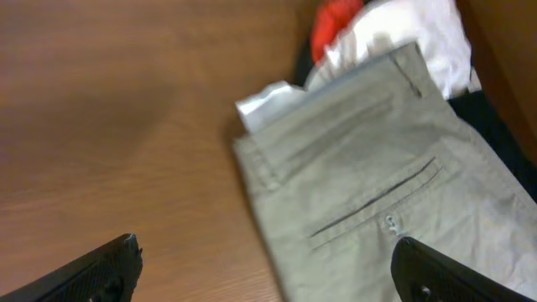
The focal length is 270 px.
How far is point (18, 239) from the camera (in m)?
0.22
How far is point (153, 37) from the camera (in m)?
0.30
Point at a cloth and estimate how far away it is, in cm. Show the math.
Pixel: (370, 170)
Opposite edges: (268, 247), (499, 161)
Size in the image = √((499 − 268)² + (247 − 161)²) = 246 px
Physical size ≈ 24.2 cm
Distance from the camera = focal length × physical size ÷ size in the image = 270 × 24.2 ÷ 246 = 26.6 cm
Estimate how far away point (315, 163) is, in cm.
25.4
